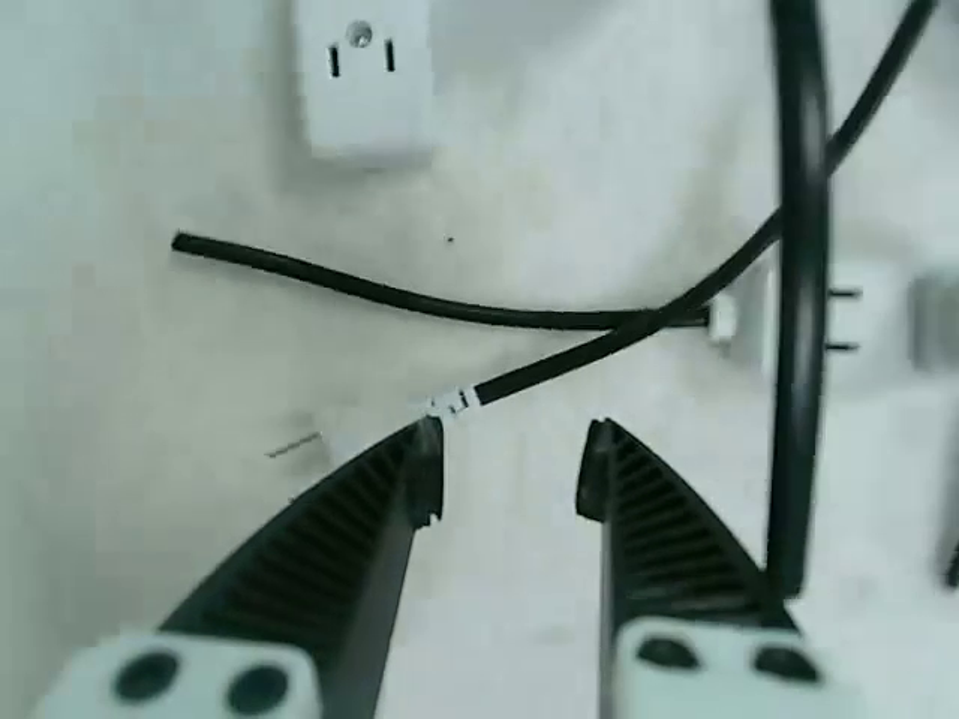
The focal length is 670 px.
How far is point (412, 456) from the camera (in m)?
0.12
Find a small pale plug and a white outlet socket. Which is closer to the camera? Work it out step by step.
Small pale plug: pixel (322, 441), depth ≈ 17.4 cm
White outlet socket: pixel (361, 68), depth ≈ 14.6 cm
Compare the depths: 14.6 < 17.4
Closer to the camera: white outlet socket
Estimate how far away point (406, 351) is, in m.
0.17
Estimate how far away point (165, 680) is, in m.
0.07
